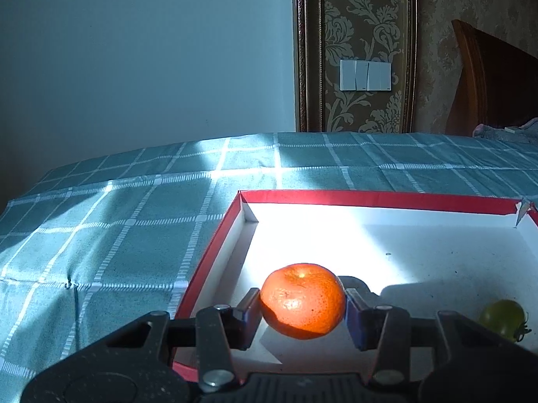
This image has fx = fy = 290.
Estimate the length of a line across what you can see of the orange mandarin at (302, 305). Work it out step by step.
Actual size ≈ 3.9 cm
Opposite edges: (302, 263), (302, 339)
Apparent size = 339 − 263 = 76 px
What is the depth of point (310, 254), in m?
0.25
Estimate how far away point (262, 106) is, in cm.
72.2
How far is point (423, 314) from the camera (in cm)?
19.1
